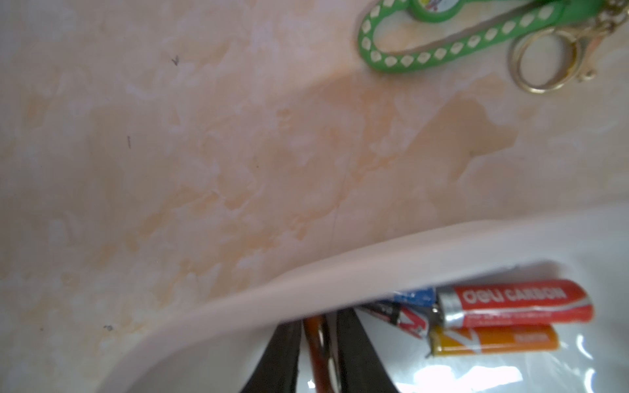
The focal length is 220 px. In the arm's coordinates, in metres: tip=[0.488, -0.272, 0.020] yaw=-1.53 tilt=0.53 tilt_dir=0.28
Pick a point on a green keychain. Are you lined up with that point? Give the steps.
Green keychain: at (549, 14)
Going straight down, the gripper lands at: (317, 319)
Gap right in the picture: about 0.092 m
Gap up in the picture: about 0.115 m
Picture right, in the arm's axes = (cos(yaw), sin(yaw)) = (cos(-1.53), sin(-1.53)) = (0.041, -0.999)
Picture up, in the arm's axes = (-sin(yaw), cos(yaw)) = (0.999, 0.041)
Move = gap right * picture right + gap up * picture up = 0.092 * (0.041, -0.999) + 0.115 * (0.999, 0.041) = (0.119, -0.087) m
New position = tip + move = (0.488, -0.272) + (0.119, -0.087) = (0.607, -0.359) m
Length of the move = sqrt(0.119^2 + (-0.087)^2) = 0.147 m
Lined up (within 0.02 m)? 0.147 >= 0.02, so no
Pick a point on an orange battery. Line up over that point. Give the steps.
Orange battery: at (496, 339)
Going straight down, the gripper lands at: (317, 319)
Gap right in the picture: about 0.069 m
Gap up in the picture: about -0.002 m
Picture right, in the arm's axes = (cos(yaw), sin(yaw)) = (cos(-1.53), sin(-1.53)) = (0.041, -0.999)
Picture up, in the arm's axes = (-sin(yaw), cos(yaw)) = (0.999, 0.041)
Move = gap right * picture right + gap up * picture up = 0.069 * (0.041, -0.999) + (-0.002) * (0.999, 0.041) = (0.001, -0.069) m
New position = tip + move = (0.488, -0.272) + (0.001, -0.069) = (0.489, -0.341) m
Length of the move = sqrt(0.001^2 + (-0.069)^2) = 0.069 m
Already lined up (within 0.02 m)? 0.069 >= 0.02, so no
